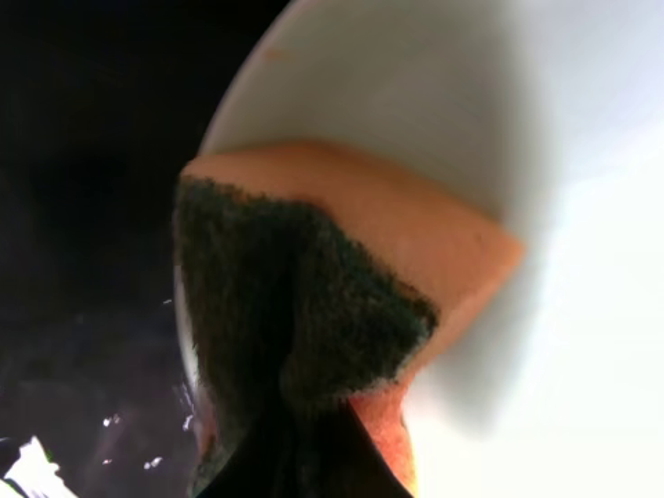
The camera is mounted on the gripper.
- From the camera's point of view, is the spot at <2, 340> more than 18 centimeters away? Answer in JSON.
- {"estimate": false}
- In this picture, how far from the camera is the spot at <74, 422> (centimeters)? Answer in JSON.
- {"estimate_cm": 13.4}
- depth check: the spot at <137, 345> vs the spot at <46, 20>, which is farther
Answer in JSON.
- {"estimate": "spot at <137, 345>"}
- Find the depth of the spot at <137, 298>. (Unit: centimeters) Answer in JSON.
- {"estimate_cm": 13.8}
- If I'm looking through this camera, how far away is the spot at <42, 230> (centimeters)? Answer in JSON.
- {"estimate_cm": 12.3}
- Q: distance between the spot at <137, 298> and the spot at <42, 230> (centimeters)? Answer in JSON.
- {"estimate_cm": 3.3}
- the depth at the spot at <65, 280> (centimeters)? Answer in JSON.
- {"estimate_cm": 12.7}
